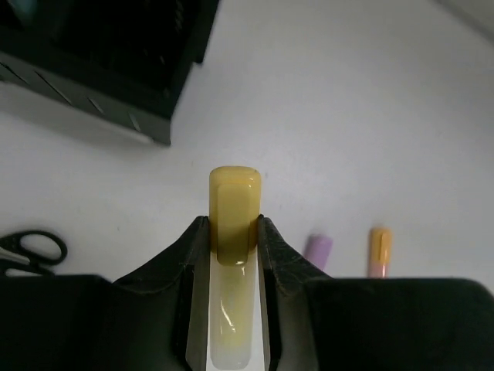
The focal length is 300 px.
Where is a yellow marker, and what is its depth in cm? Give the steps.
Position in the image: (381, 236)
Opposite edges: (371, 252), (390, 253)
Size in the image = √((390 − 371)² + (253 − 252)²) = 19 px
True size ≈ 2.4 cm
Distance = focal length × true size / size in the image = 300 × 2.4 / 19 = 37.9 cm
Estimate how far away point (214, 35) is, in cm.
34.6
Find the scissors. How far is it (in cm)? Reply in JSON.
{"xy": [18, 256], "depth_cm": 29.0}
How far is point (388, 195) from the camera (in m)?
0.405
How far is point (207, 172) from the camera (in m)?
0.343
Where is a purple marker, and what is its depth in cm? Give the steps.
Position in the image: (318, 249)
Opposite edges: (306, 246), (328, 254)
Size in the image = √((328 − 306)² + (254 − 246)²) = 23 px
True size ≈ 3.0 cm
Distance = focal length × true size / size in the image = 300 × 3.0 / 23 = 39.1 cm
